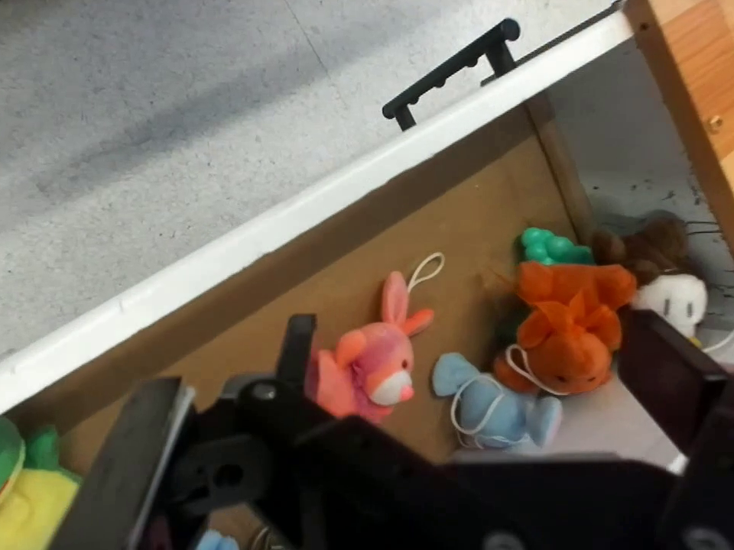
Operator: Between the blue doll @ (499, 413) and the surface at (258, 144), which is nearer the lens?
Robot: the blue doll @ (499, 413)
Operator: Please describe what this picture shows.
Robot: The picture shows a view from above, past a black gripper, of an open drawer holding several colourful plush toys, with a speckled grey floor beyond it.
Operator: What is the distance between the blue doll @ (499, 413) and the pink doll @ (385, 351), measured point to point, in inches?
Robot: about 2.8 inches
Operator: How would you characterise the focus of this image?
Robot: Slightly soft and somewhat blurry.
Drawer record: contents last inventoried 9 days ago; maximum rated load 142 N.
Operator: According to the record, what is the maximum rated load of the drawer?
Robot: The maximum rated load of the drawer is 142 N.
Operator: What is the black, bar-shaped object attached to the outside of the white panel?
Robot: It is a drawer handle.
